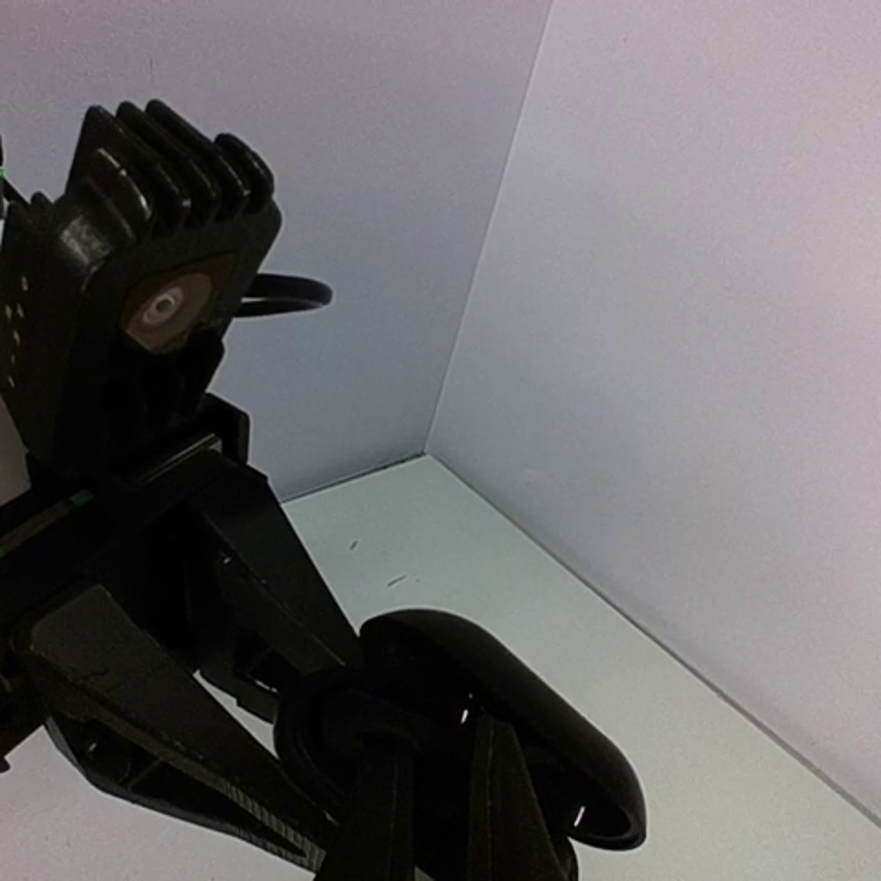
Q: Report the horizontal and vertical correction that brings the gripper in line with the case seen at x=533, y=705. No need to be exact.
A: 19 mm to the right and 3 mm up
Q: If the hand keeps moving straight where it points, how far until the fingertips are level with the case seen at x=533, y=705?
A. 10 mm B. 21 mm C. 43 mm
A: A
